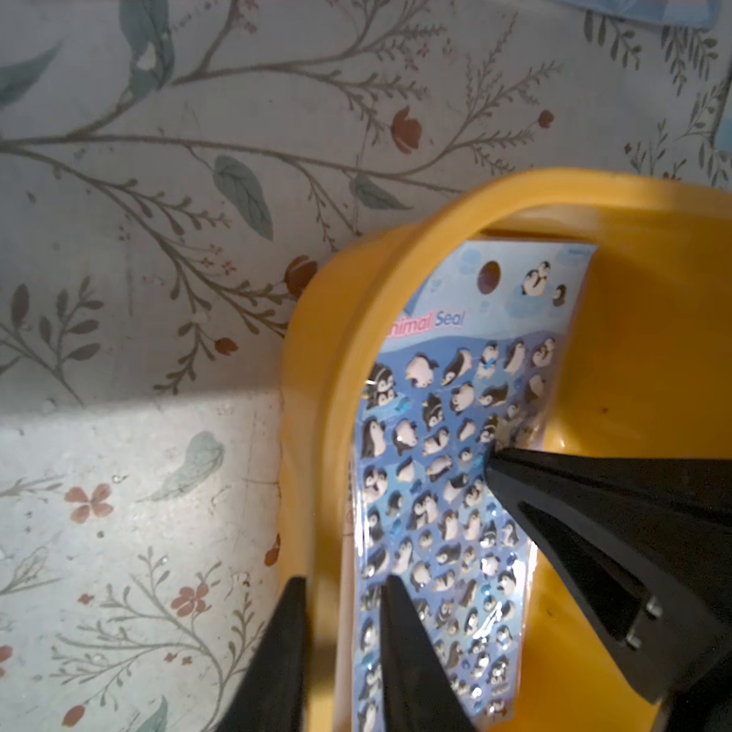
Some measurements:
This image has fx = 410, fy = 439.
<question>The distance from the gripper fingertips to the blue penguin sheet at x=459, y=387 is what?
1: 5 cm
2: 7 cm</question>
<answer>2: 7 cm</answer>
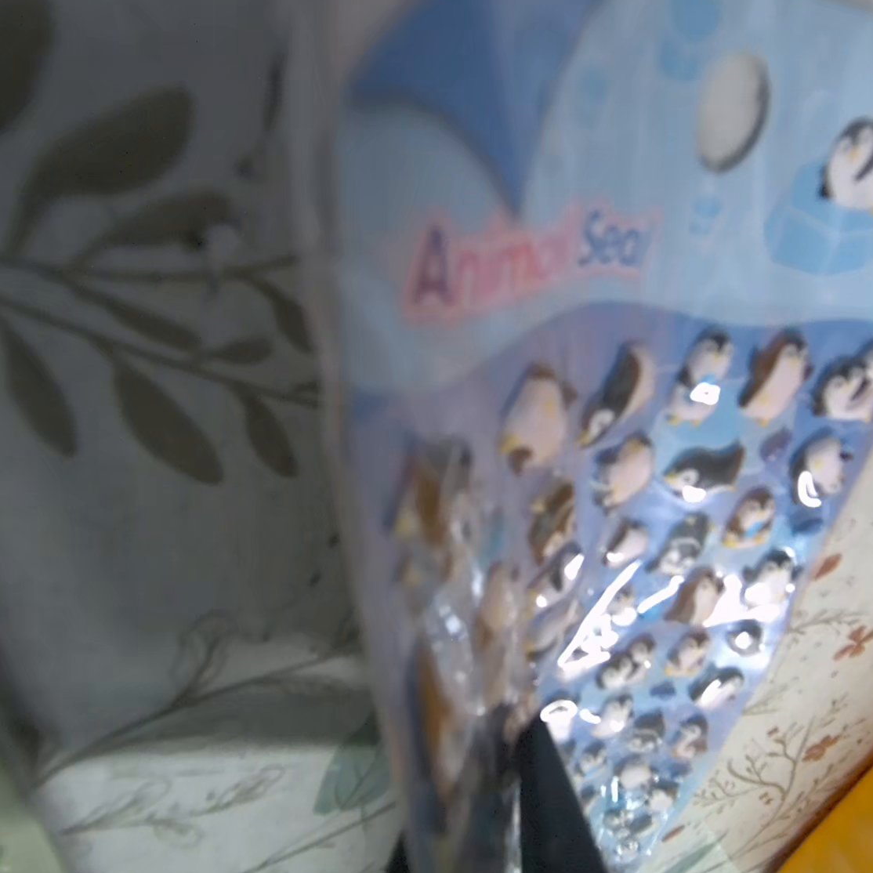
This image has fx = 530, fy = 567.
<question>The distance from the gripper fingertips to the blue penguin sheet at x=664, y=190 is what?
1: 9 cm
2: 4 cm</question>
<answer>1: 9 cm</answer>
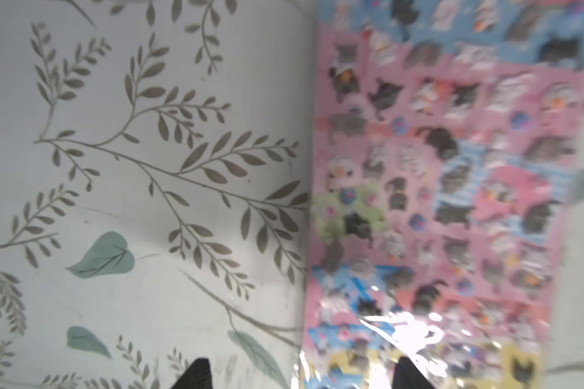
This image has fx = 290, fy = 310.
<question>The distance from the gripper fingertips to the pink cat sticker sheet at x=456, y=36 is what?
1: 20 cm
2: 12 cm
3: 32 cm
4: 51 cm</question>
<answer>2: 12 cm</answer>
